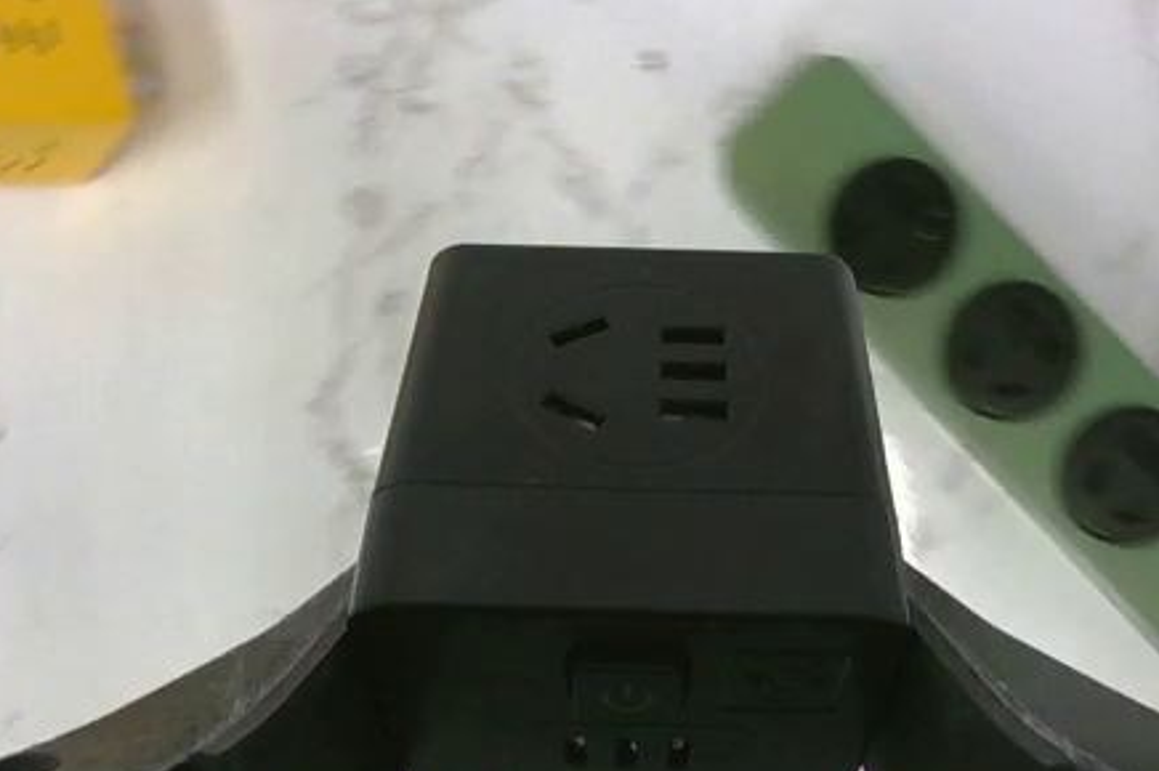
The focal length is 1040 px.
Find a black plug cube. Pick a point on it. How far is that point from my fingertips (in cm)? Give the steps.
Where the fingertips would meet: pixel (633, 570), depth: about 14.9 cm
Black plug cube: pixel (631, 607), depth: about 10.5 cm
Forward = object depth - fingertip depth = 10.5 - 14.9 = -4.4 cm
Right of the fingertips: about 0.0 cm
Down from the fingertips: about -0.2 cm
Distance = sqrt(forward^2 + right^2 + down^2) = sqrt((-4.4)^2 + 0.0^2 + (-0.2)^2) = 4.4 cm
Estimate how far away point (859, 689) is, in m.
0.113
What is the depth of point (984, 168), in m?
0.298
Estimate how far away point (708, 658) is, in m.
0.110
